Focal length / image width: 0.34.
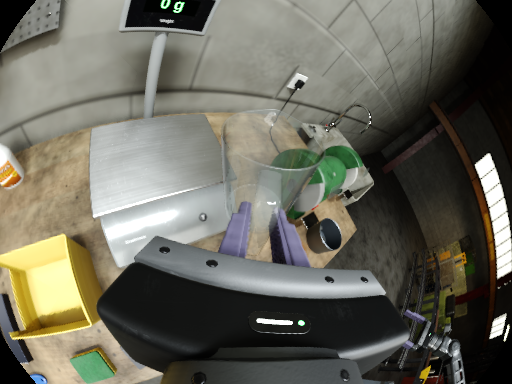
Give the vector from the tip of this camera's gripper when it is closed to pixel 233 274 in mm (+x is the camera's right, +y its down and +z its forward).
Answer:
(-13, 6, -124)

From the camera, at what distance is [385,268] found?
227.7 centimetres

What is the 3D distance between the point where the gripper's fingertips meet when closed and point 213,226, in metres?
0.222

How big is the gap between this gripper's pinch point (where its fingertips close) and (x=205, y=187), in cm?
20.4

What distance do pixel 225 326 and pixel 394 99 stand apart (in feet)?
7.724

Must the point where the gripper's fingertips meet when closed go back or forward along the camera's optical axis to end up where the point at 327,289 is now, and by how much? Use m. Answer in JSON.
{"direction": "back", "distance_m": 0.125}

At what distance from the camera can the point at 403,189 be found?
216.58 inches

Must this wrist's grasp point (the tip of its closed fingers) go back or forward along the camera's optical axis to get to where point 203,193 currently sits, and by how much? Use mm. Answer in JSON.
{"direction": "forward", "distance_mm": 178}

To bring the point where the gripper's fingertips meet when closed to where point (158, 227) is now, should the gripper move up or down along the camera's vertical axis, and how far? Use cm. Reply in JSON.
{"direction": "down", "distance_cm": 4.4}

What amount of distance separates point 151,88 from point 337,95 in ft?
3.421

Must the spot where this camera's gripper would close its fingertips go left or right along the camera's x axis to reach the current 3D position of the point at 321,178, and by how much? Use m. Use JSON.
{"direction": "right", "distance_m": 0.141}

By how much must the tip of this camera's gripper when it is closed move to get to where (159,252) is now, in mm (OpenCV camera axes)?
(-43, 0, -124)

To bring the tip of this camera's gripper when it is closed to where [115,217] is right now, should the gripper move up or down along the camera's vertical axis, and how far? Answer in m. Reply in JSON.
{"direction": "down", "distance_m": 0.022}

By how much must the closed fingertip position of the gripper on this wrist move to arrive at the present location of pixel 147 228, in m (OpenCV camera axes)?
(-0.211, 0.045, 0.101)

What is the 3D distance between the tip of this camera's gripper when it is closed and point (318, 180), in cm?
24.4

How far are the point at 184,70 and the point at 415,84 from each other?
2.450 m

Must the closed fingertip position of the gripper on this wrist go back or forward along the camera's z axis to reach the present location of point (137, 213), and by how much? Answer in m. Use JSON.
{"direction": "forward", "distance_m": 0.090}

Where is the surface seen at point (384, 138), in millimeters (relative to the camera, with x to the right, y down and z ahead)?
(3266, -1360, 3493)

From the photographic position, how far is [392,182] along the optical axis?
4778mm

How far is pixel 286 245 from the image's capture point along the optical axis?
0.111 m
